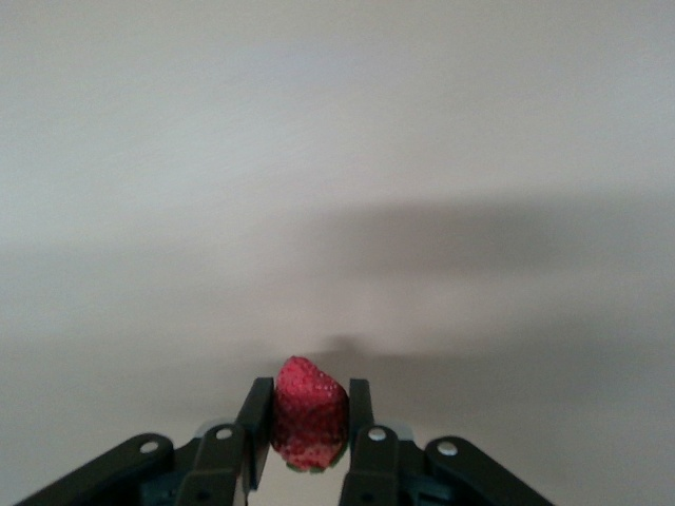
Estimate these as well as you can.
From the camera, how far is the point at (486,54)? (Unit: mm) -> 157
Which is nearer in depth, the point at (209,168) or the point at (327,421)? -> point at (327,421)
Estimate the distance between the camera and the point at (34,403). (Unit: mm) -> 207
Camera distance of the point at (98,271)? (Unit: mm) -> 189
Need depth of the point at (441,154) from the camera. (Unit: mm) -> 165
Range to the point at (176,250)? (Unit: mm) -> 183
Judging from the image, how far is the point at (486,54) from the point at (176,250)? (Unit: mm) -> 153
